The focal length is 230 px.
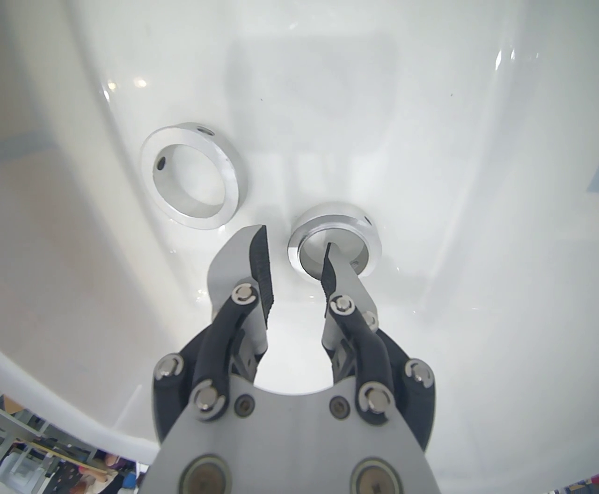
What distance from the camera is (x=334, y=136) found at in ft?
0.324

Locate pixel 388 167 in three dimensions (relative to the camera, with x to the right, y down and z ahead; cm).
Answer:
(4.5, -3.8, 10.3)

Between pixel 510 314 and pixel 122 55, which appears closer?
pixel 122 55

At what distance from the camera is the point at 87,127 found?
0.110 metres

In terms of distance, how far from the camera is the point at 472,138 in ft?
0.297

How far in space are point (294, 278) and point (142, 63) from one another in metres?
0.135

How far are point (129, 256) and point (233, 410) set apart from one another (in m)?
0.151

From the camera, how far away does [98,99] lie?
0.331ft

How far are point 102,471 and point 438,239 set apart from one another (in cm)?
457.6

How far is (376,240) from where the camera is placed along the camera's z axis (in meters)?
0.112

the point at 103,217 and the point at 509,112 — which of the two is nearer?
the point at 509,112

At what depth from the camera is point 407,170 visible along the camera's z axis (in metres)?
0.102

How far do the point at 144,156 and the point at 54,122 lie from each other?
2.62 inches

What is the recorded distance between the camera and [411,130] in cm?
9.3

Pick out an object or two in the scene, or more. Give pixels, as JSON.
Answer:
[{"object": "silver metal ring", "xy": [335, 240]}]

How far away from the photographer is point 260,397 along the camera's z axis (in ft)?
0.197

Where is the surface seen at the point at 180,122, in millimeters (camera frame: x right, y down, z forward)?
(-53, -61, 104)

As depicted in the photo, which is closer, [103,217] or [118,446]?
[118,446]
